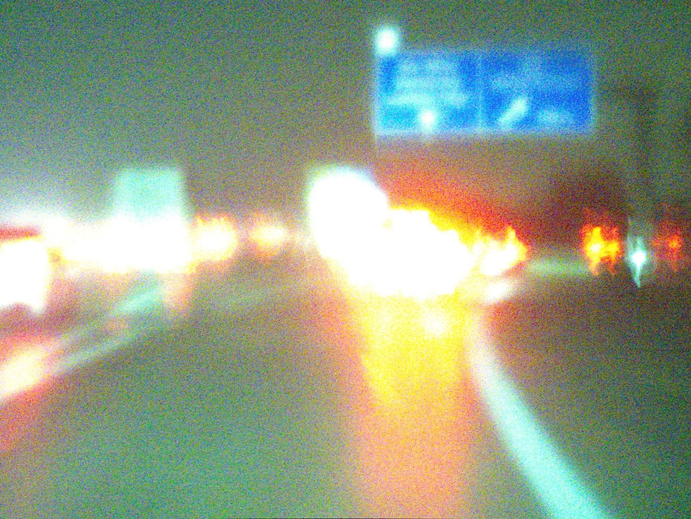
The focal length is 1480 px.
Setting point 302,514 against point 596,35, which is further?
point 596,35

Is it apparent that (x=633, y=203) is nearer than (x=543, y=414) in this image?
No

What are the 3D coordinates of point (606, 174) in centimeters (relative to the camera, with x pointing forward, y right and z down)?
(5466, 959, -311)

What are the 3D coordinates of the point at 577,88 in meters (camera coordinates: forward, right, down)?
(54.72, 8.57, -6.25)

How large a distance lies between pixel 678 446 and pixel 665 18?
147 ft

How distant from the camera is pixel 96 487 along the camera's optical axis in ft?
29.6

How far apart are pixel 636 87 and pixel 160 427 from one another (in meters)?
45.1

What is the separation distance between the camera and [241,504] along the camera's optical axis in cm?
842

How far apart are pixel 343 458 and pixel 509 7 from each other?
4600 centimetres

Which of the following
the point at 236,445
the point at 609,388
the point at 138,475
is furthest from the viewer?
the point at 609,388

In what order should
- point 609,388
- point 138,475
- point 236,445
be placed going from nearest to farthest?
point 138,475 → point 236,445 → point 609,388

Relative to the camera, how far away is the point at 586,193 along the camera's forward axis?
54836 mm

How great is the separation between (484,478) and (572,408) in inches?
158

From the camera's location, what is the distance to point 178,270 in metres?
54.7

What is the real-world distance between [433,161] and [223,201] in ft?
26.1

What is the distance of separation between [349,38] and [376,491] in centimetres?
4719

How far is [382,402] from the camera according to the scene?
13.6m

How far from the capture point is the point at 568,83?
54699 millimetres

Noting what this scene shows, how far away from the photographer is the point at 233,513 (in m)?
8.16

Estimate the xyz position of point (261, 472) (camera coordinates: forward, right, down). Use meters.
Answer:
(9.62, -0.54, 1.38)

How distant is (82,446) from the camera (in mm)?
10579

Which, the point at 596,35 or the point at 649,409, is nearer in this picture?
the point at 649,409

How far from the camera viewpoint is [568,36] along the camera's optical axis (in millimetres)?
54552
